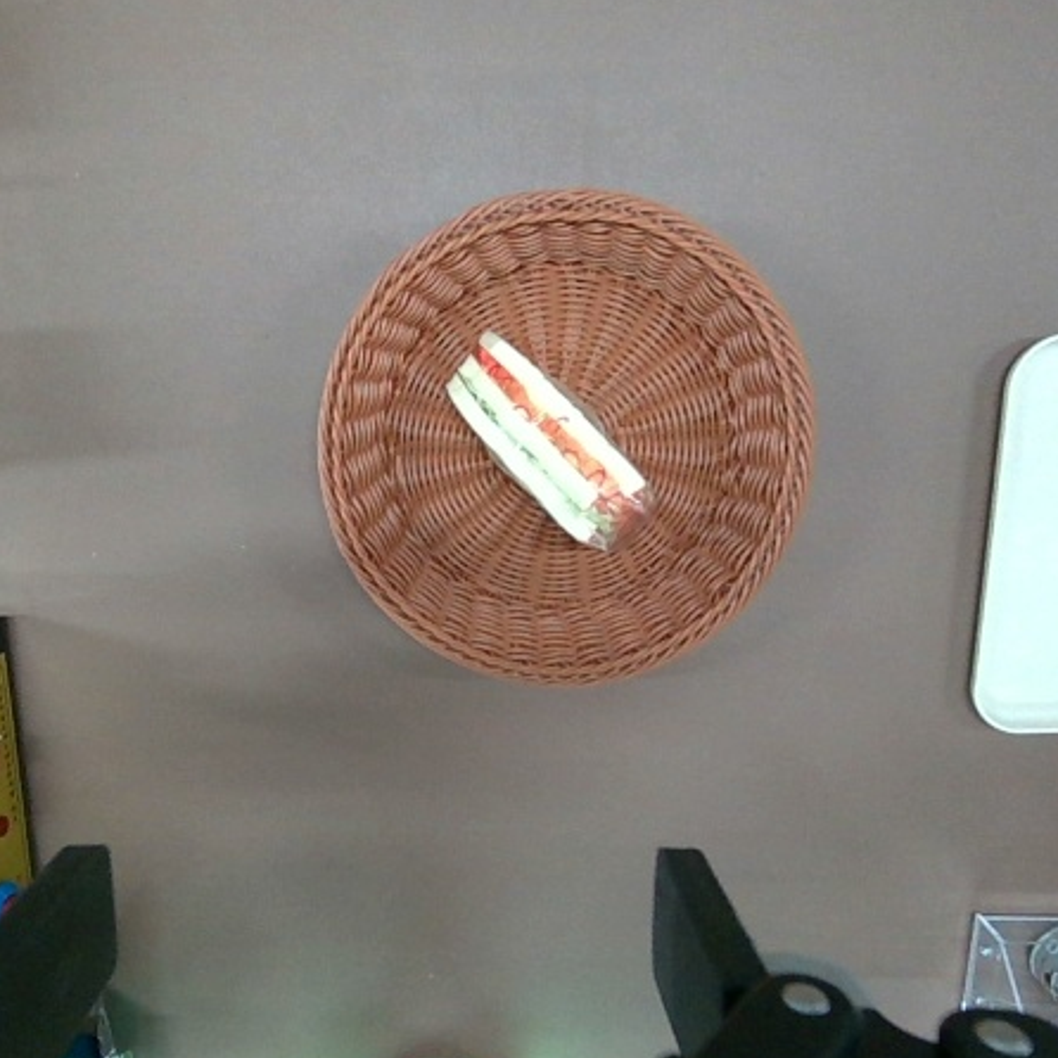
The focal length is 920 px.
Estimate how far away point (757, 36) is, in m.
0.540
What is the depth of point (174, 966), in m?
0.705
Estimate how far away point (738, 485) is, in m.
0.577
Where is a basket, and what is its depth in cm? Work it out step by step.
Location: (603, 283)
Edges: (535, 682), (596, 192)
Span in pixels = sqrt((596 - 535)**2 + (682 - 192)**2) = 494 px
Real span ~ 29.1 cm
Distance = focal length * real span / span in pixels = 920 * 29.1 / 494 = 54.2 cm
